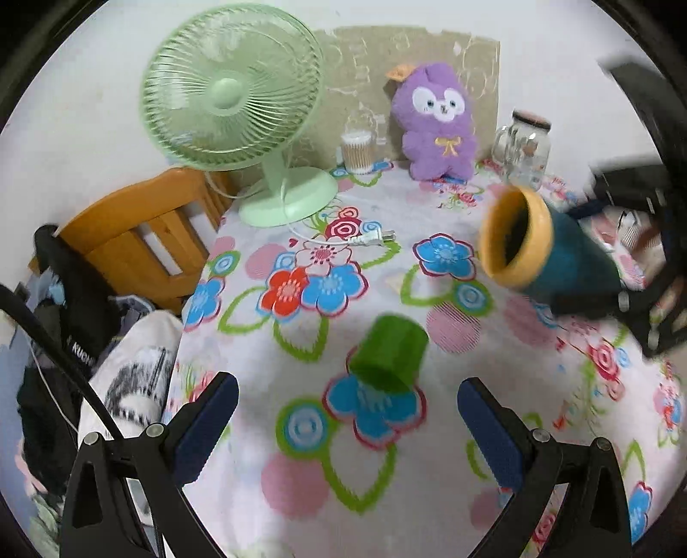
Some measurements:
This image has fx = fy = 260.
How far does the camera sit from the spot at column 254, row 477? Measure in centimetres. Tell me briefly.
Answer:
In this image, the depth of the spot at column 254, row 477 is roughly 17.4 cm.
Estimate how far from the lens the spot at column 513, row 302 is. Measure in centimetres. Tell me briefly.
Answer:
The estimated depth of the spot at column 513, row 302 from the camera is 24.2 cm.
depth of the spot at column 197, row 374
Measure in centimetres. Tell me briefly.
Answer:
In this image, the depth of the spot at column 197, row 374 is roughly 24.0 cm.
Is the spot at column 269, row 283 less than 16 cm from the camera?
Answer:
No
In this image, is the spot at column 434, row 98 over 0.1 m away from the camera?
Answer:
Yes
